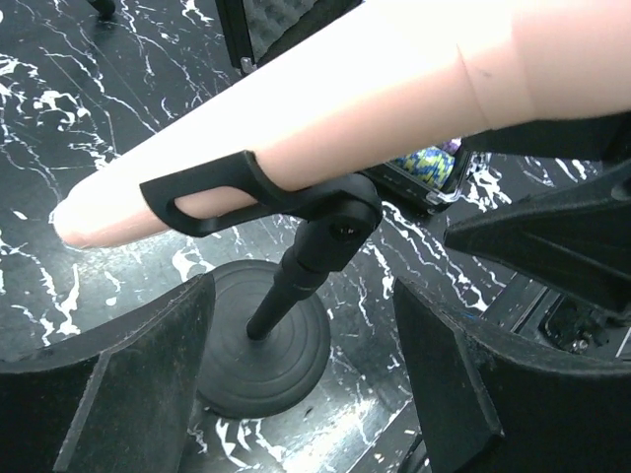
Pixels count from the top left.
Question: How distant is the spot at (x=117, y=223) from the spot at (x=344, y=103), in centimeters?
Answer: 9.3cm

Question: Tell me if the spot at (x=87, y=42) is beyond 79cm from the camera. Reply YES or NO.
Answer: NO

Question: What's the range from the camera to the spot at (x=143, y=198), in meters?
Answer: 0.117m

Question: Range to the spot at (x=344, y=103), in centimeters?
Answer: 8.0cm

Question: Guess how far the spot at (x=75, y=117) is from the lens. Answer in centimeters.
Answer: 33.0cm

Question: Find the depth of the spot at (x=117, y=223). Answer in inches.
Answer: 5.2in

